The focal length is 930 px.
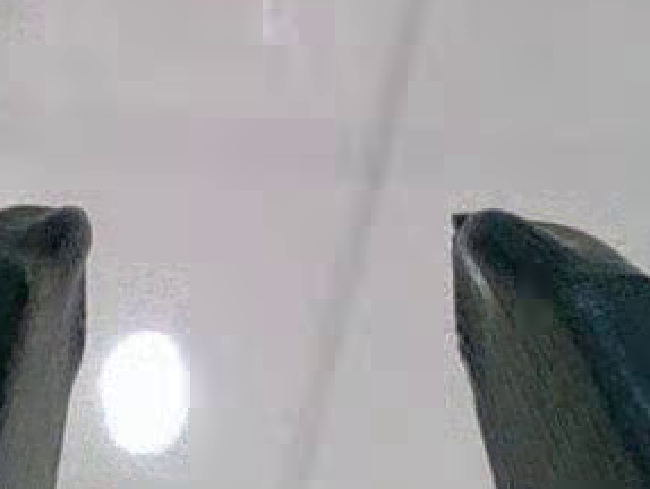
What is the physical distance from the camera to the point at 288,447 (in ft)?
2.286

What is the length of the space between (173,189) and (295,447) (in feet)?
0.877

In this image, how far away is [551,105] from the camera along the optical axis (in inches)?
33.31

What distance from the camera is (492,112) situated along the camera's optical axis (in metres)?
0.846

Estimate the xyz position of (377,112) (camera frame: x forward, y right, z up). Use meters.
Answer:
(0.858, 0.047, 0.123)

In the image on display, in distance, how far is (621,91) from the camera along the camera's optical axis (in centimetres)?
85.0

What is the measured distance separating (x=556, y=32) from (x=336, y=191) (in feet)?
0.866

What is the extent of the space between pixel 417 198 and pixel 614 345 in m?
0.742

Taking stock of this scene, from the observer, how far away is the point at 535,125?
2.747 ft

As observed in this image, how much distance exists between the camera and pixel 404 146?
83.8cm

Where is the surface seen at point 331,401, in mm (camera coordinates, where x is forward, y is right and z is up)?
(714, 3, -117)

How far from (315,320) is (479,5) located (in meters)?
0.368

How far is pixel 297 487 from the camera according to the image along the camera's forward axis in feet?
2.220

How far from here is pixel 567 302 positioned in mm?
77

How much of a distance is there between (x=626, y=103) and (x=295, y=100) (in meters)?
0.293

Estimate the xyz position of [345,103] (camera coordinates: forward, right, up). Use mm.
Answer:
(868, 18, 133)

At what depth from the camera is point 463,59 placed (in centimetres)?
87.8
